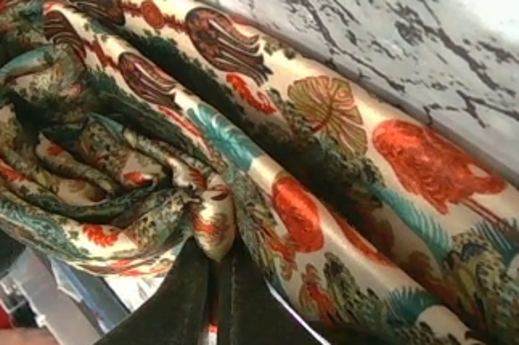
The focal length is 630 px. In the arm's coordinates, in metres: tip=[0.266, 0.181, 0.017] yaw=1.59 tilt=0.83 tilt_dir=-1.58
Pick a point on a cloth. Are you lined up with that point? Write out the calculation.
Cloth: at (121, 119)
Going straight down, the gripper lands at: (239, 241)
Error right in the image ≈ -0.023 m
Error up in the image ≈ 0.030 m
Image right, in the arm's axes = (cos(yaw), sin(yaw)) = (cos(1.59), sin(1.59)) = (-0.019, 1.000)
Image up, in the arm's axes = (-sin(yaw), cos(yaw)) = (-1.000, -0.019)
Move = error right × image right + error up × image up = -0.023 × (-0.019, 1.000) + 0.030 × (-1.000, -0.019) = (-0.030, -0.024) m
Target = tip + move = (0.266, 0.181) + (-0.030, -0.024) = (0.236, 0.157) m
Distance to move = √((-0.030)² + (-0.024)²) = 0.038 m
Lined up (within 0.02 m)? 0.038 ≥ 0.02, so no
